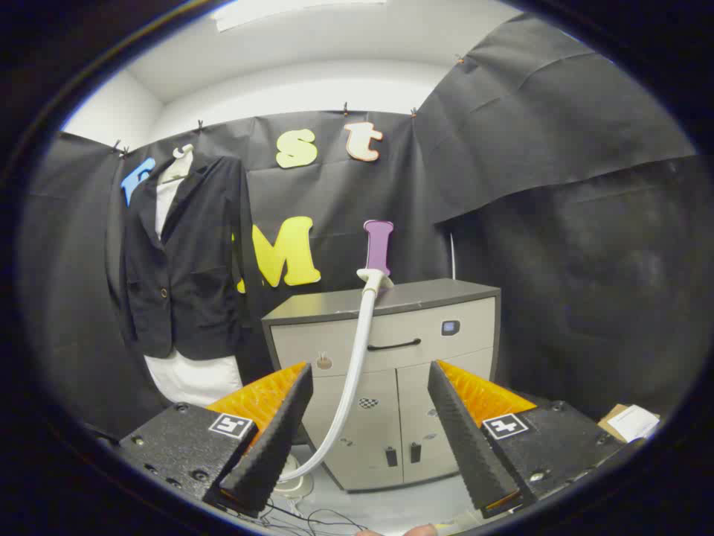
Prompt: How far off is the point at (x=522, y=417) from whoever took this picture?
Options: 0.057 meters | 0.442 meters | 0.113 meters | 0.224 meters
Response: 0.057 meters

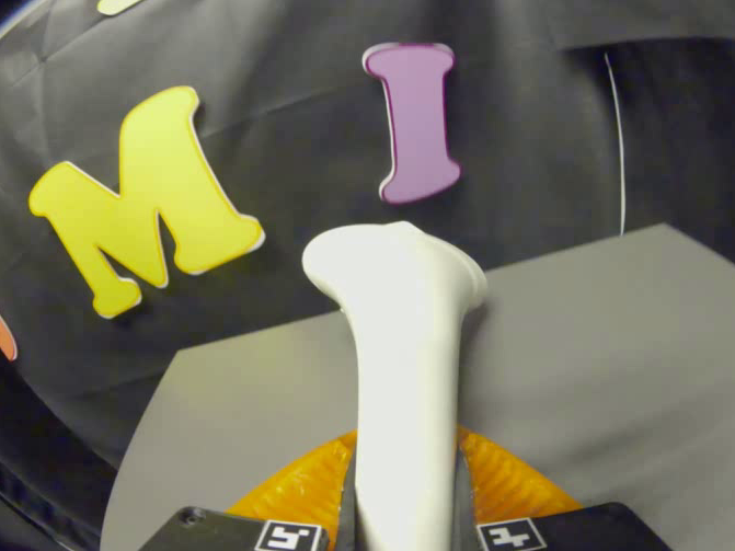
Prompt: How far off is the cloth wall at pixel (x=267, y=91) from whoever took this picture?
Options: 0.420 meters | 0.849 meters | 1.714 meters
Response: 0.420 meters

